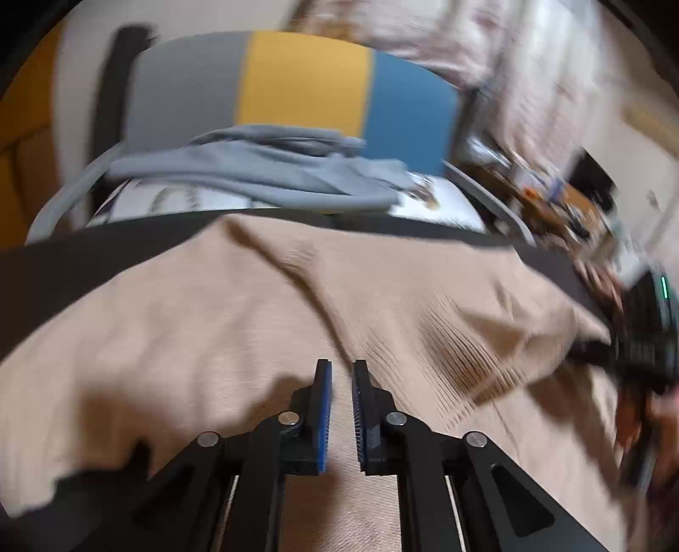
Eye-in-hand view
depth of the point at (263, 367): 14.4 cm
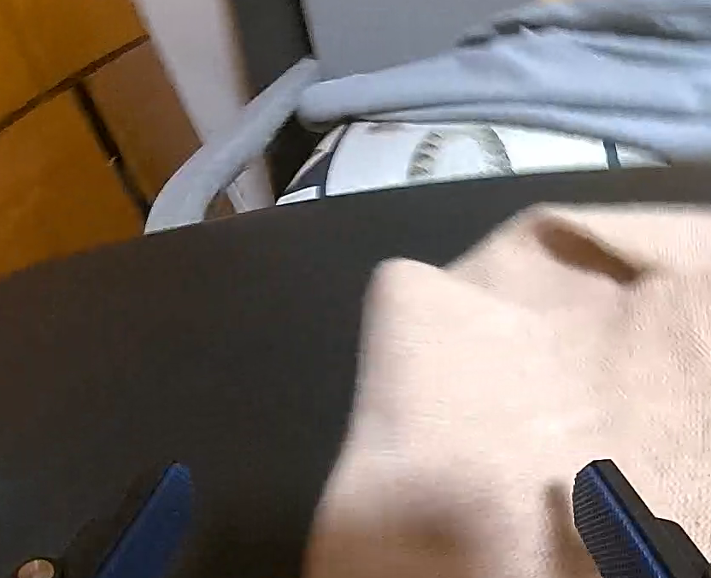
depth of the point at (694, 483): 10.7 cm
